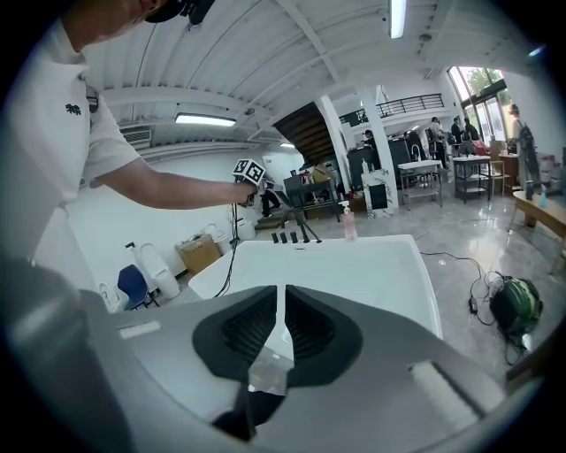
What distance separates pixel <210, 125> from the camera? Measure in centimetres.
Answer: 237.1 centimetres or so.
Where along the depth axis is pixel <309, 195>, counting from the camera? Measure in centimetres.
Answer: Its depth is about 334.5 centimetres.
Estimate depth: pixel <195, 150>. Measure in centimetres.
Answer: Its depth is about 261.4 centimetres.
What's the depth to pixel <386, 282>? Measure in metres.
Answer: It's 0.469 metres away.
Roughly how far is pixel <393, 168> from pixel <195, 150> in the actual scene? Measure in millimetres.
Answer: Roughly 4181 millimetres.
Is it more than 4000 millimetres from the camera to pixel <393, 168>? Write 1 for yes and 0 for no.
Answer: 0
